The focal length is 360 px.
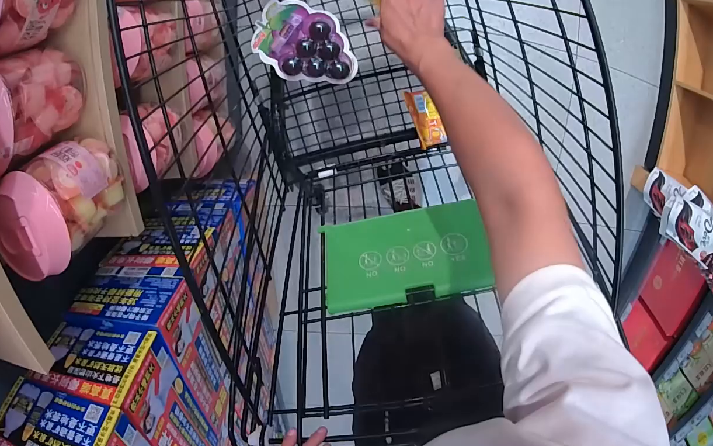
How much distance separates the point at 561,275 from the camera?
0.21 m

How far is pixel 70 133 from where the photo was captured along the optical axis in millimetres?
392

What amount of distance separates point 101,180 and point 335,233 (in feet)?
1.18

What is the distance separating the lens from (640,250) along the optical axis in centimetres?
112.5

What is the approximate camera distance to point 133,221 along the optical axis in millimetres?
492

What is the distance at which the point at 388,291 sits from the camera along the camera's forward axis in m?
0.48

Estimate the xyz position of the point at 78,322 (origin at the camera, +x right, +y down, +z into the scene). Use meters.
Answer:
(-0.459, 0.146, 0.445)

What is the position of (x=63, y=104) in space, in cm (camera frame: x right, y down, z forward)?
(-38.4, -18.0, 34.4)

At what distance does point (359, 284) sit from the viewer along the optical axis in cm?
49.4

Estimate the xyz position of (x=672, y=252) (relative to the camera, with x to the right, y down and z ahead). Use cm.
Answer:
(116.5, 4.4, 93.4)

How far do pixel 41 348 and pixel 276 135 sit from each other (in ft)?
1.75

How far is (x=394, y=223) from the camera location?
1.801ft

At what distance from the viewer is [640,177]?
1.01m

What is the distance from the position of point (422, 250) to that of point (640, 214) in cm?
116.8

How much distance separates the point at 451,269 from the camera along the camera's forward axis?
47.5cm
